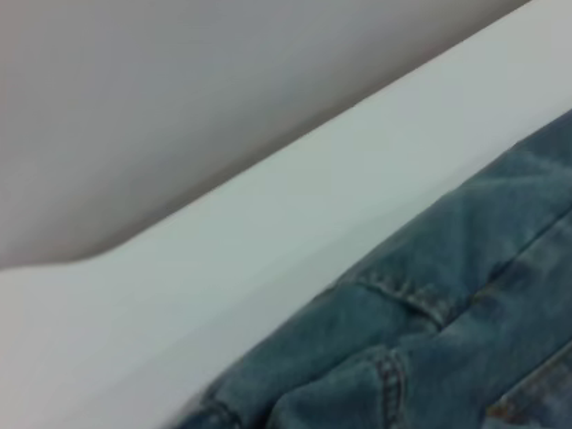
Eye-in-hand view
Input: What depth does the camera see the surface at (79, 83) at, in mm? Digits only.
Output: 335
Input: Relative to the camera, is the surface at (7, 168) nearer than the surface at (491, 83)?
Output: Yes
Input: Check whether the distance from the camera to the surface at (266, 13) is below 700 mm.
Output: Yes
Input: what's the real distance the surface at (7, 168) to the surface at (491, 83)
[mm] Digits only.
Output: 255
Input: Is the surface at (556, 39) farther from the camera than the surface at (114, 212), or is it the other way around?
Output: surface at (556, 39)
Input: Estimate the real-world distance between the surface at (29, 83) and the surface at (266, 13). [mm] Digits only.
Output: 114
